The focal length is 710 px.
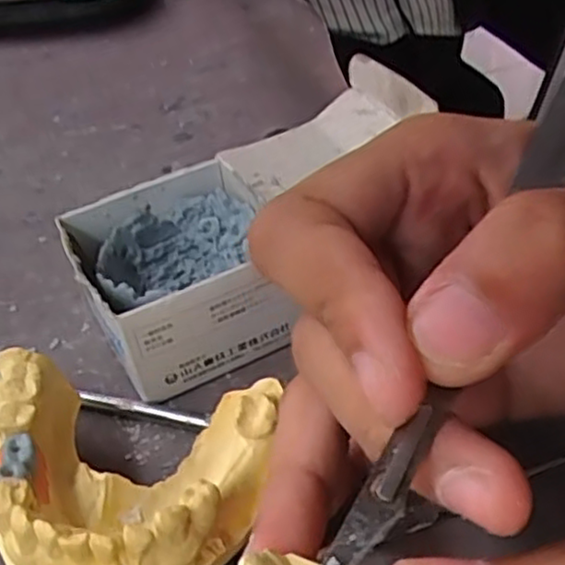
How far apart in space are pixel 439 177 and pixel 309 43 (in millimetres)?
286

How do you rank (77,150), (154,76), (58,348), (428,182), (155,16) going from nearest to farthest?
1. (428,182)
2. (58,348)
3. (77,150)
4. (154,76)
5. (155,16)

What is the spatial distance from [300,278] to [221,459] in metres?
0.065

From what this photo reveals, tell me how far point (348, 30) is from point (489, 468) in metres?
0.804

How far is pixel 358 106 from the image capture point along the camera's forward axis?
0.232 m

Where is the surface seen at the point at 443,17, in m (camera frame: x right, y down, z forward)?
(0.184, -0.301, 0.851)

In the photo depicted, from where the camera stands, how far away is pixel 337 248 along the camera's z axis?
0.395 ft

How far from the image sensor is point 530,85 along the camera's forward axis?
222.9cm

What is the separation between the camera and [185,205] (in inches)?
8.85

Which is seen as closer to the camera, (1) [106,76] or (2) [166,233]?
(2) [166,233]

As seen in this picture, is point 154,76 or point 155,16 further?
point 155,16

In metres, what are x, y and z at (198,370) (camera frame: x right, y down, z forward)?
(-0.023, 0.025, 0.197)

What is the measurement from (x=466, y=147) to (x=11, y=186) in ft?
0.690

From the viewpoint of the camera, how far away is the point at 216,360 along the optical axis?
0.198 m

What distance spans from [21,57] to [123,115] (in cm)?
10.6

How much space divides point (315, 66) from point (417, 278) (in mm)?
267

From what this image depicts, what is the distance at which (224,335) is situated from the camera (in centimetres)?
19.5

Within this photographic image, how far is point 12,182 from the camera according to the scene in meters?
0.298

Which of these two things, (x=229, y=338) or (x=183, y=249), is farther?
(x=183, y=249)

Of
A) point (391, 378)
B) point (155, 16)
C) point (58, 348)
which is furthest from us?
point (155, 16)

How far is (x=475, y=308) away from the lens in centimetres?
11.0

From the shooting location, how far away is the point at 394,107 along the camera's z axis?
0.220 meters

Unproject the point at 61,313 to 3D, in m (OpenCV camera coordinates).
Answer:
(-0.072, 0.010, 0.231)
